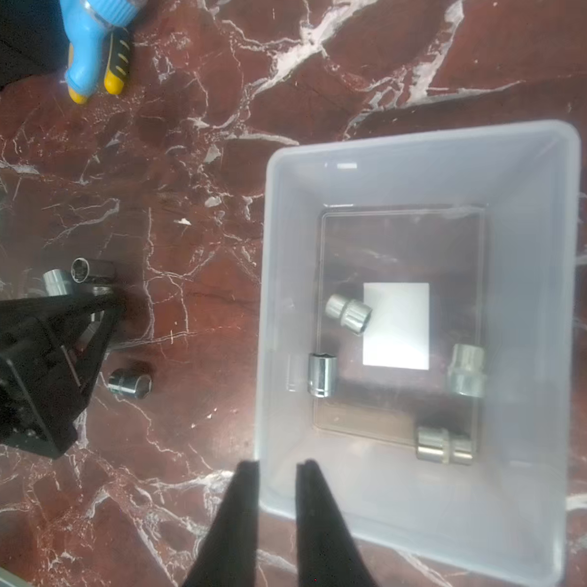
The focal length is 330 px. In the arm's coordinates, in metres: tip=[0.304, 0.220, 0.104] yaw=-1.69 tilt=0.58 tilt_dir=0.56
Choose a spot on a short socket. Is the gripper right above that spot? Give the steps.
Short socket: pixel (347, 310)
Spot straight below the gripper: (344, 379)
Offset right in the image ≈ 0.002 m
Offset up in the image ≈ 0.039 m
Image right, in the arm's axes = (cos(yaw), sin(yaw)) = (cos(-1.69), sin(-1.69)) = (-0.119, -0.993)
Image up, in the arm's axes = (-sin(yaw), cos(yaw)) = (0.993, -0.119)
Move = offset right × image right + offset up × image up = 0.002 × (-0.119, -0.993) + 0.039 × (0.993, -0.119) = (0.038, -0.007) m
New position = tip + move = (0.304, 0.220) + (0.038, -0.007) = (0.342, 0.213) m
Distance to move = √(0.038² + (-0.007)²) = 0.039 m
Lined up (within 0.02 m)? 0.039 ≥ 0.02, so no
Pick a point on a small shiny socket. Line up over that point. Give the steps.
Small shiny socket: pixel (131, 386)
Spot straight below the gripper: (344, 379)
Offset right in the image ≈ -0.153 m
Offset up in the image ≈ -0.019 m
Image right, in the arm's axes = (cos(yaw), sin(yaw)) = (cos(-1.69), sin(-1.69)) = (-0.119, -0.993)
Image up, in the arm's axes = (-sin(yaw), cos(yaw)) = (0.993, -0.119)
Move = offset right × image right + offset up × image up = -0.153 × (-0.119, -0.993) + (-0.019) × (0.993, -0.119) = (-0.001, 0.154) m
New position = tip + move = (0.304, 0.220) + (-0.001, 0.154) = (0.303, 0.374) m
Distance to move = √((-0.001)² + 0.154²) = 0.154 m
Already lined up (within 0.02 m)? 0.154 ≥ 0.02, so no
